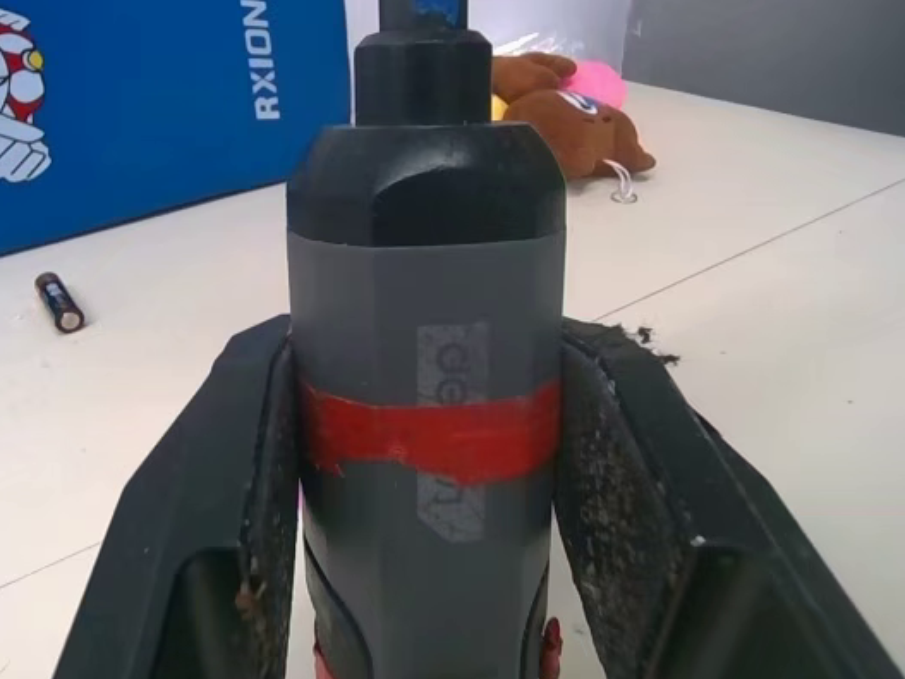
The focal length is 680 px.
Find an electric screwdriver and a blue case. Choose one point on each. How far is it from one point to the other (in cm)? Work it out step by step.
Electric screwdriver: pixel (426, 212), depth ≈ 7.2 cm
Blue case: pixel (45, 66), depth ≈ 36.3 cm
Difference across the image ≈ 20.6 cm
Depth difference = 36.3 - 7.2 = 29.1 cm
Straight-line distance = sqrt(difference across the image^2 + depth difference^2) = sqrt(20.6^2 + 29.1^2) = 35.7 cm
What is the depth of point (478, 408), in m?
0.07
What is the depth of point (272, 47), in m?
0.43
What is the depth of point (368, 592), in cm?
8.2
